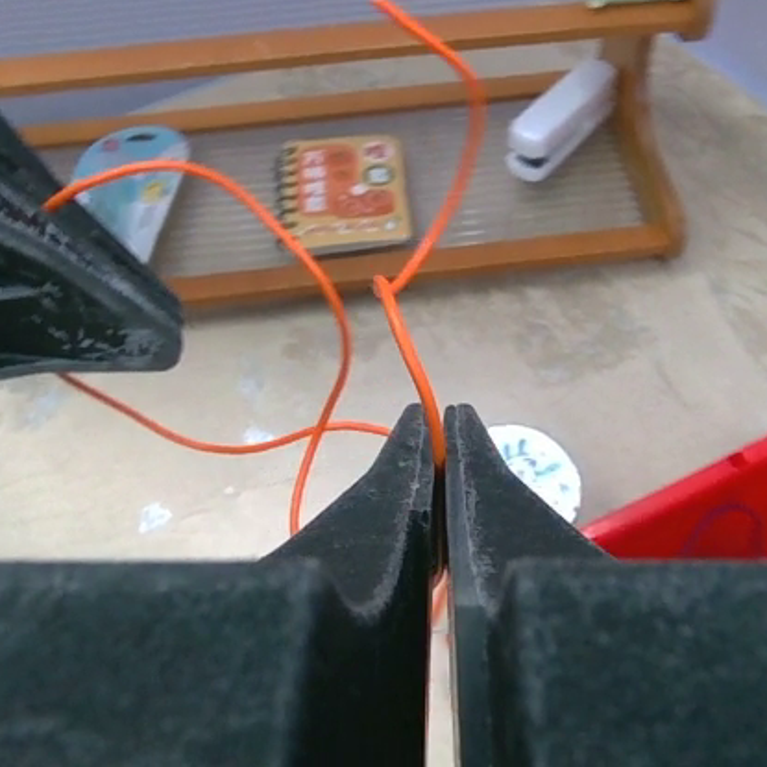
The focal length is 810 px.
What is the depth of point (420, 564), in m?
0.079
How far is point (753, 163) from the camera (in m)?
0.583
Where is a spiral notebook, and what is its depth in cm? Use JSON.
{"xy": [342, 202], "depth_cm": 52.7}
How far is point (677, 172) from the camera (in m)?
0.577
